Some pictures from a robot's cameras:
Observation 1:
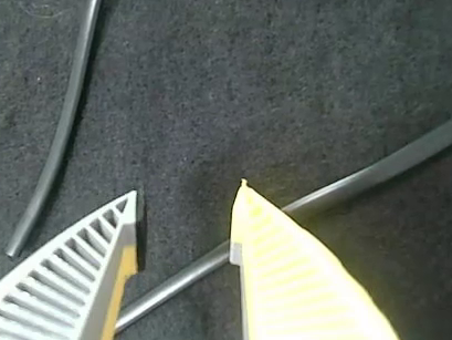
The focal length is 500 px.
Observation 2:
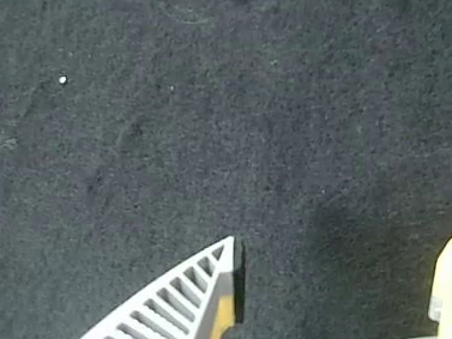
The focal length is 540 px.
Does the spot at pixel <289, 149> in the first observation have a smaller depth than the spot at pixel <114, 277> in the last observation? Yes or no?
Yes.
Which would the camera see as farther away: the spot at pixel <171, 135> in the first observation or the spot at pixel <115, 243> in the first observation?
spot at pixel <171, 135> in the first observation
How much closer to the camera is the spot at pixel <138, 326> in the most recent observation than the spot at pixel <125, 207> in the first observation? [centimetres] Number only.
2.4
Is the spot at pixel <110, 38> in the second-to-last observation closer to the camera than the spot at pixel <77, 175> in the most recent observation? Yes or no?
Yes.
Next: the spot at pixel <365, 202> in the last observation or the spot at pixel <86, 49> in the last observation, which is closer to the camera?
spot at pixel <365, 202> in the last observation
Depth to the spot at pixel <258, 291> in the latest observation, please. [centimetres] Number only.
14.7
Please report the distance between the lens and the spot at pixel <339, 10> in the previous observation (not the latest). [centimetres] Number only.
12.8
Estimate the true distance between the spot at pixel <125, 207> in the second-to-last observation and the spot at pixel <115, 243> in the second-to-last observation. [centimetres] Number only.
1.4
